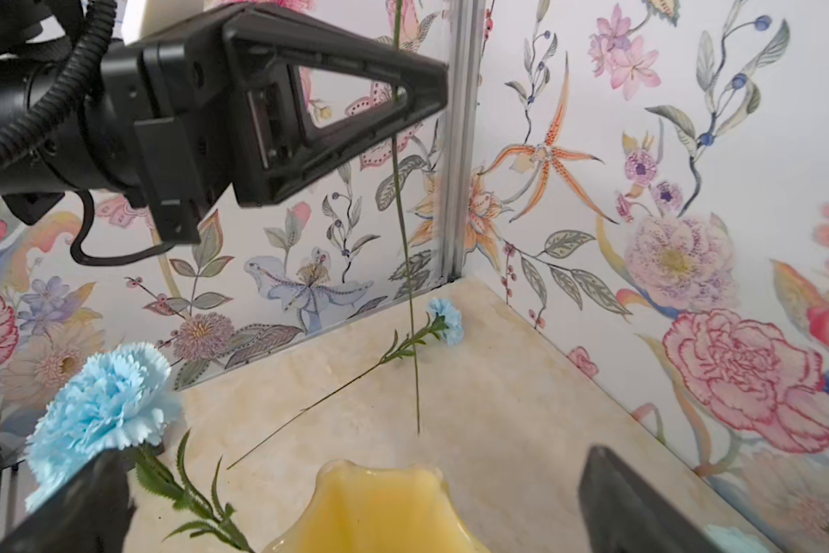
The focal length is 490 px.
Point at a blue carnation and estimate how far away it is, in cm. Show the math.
Location: (113, 409)
Opposite edges: (28, 450), (169, 376)
Size in the image = √((169 - 28)² + (450 - 376)²) = 159 px
Actual size ≈ 7.0 cm
Depth = focal length × actual size / size in the image = 490 × 7.0 / 159 = 21.6 cm
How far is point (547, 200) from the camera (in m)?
0.679
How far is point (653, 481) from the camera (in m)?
0.565
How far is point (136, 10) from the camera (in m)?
0.159
